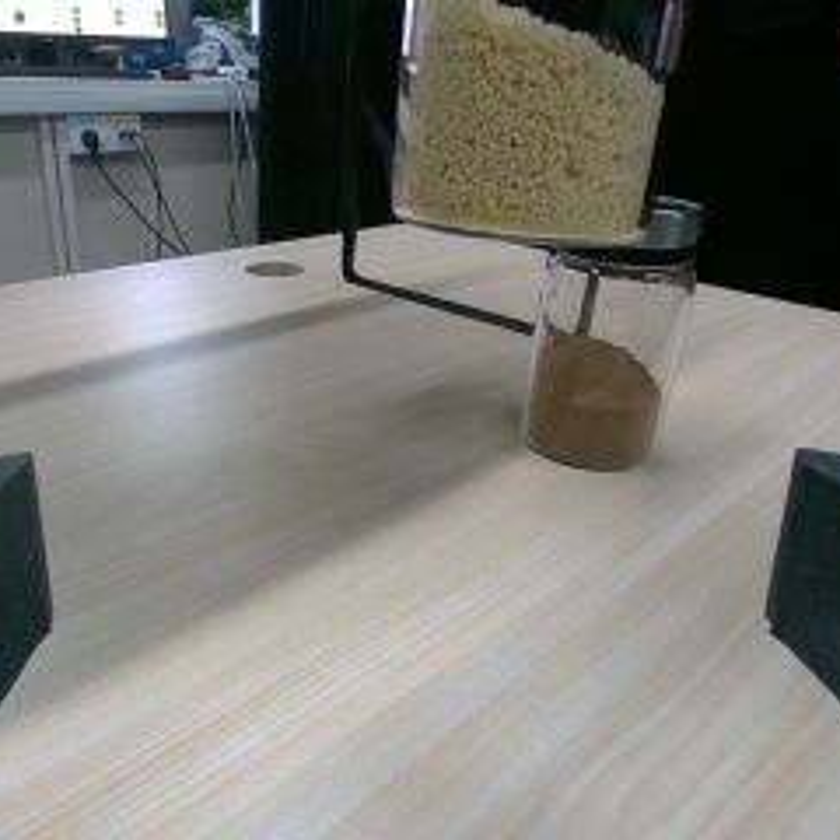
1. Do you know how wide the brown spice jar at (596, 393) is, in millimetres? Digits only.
53
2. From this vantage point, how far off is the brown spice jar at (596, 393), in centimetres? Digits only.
30.9
